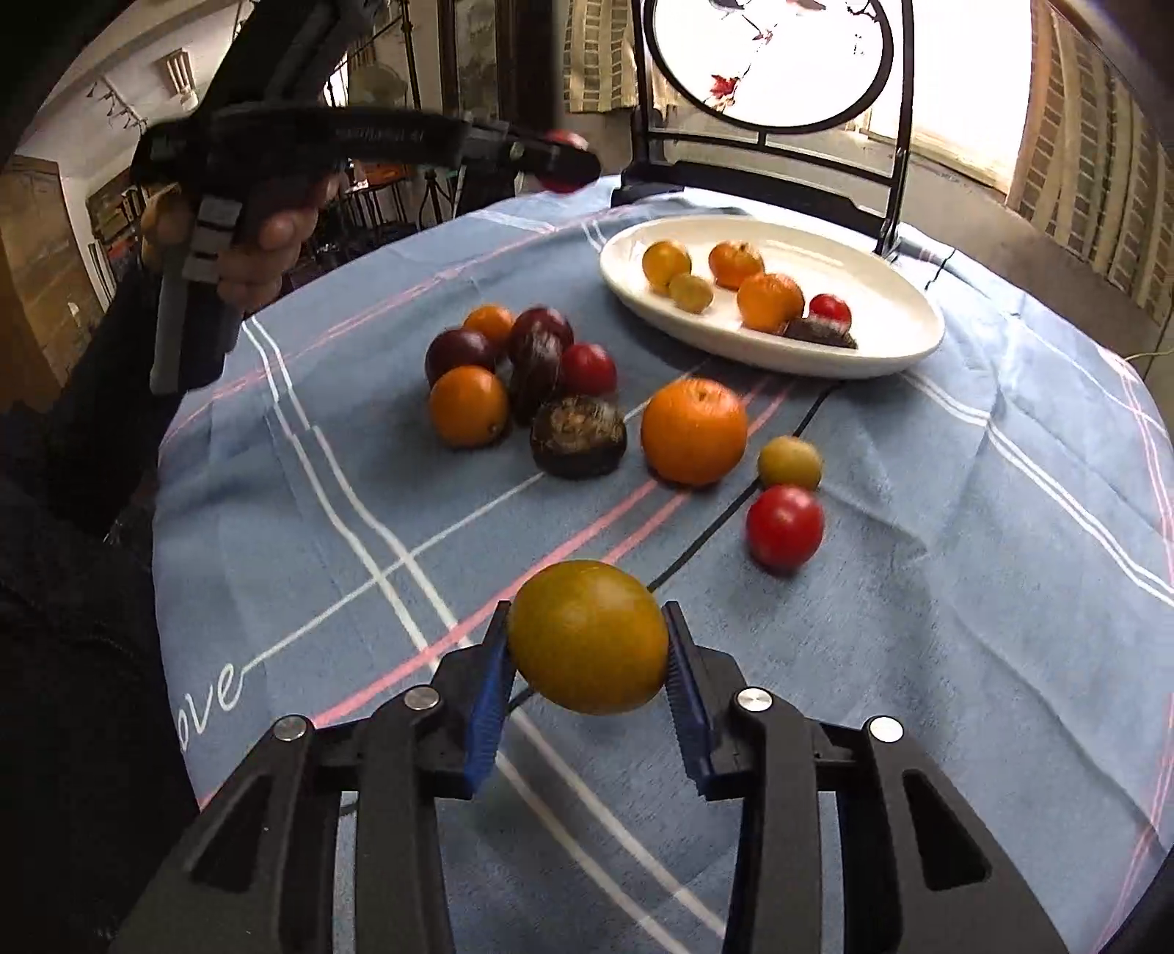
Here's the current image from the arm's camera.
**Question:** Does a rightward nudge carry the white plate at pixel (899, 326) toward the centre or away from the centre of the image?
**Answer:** away from the centre

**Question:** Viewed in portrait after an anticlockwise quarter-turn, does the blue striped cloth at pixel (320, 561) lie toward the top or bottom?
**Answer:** bottom

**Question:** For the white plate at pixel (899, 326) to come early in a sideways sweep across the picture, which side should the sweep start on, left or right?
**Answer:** right

